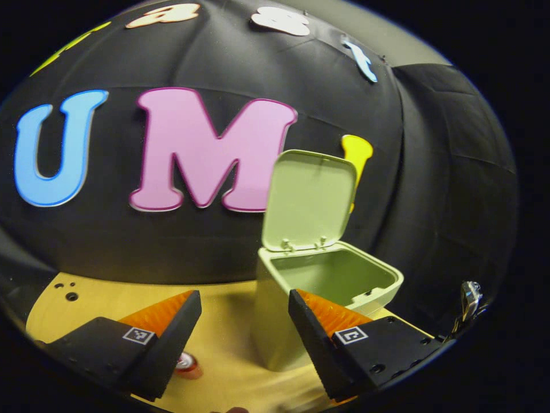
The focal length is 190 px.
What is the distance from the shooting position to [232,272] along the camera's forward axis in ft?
1.702

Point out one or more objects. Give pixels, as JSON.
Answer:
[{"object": "bin", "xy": [275, 322]}, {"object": "metal clip", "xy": [470, 299]}]

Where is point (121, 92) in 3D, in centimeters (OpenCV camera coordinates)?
(-30.7, -29.1, 20.9)

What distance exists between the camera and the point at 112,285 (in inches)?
14.69

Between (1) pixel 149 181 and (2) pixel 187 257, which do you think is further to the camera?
(2) pixel 187 257

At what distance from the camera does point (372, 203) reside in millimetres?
624

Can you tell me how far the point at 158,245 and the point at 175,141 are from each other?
0.284 m

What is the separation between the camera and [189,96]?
287mm

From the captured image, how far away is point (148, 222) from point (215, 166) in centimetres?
21.5

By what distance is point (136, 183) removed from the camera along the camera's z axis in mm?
303

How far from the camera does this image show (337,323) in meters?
0.088

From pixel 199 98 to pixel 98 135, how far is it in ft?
0.787

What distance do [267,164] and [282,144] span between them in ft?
0.216

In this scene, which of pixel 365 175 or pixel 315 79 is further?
pixel 365 175

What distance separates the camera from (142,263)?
37.5cm

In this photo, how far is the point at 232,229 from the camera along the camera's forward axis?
445mm

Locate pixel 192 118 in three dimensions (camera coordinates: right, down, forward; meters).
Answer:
(-0.158, -0.208, 0.308)

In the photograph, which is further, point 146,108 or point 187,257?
point 187,257
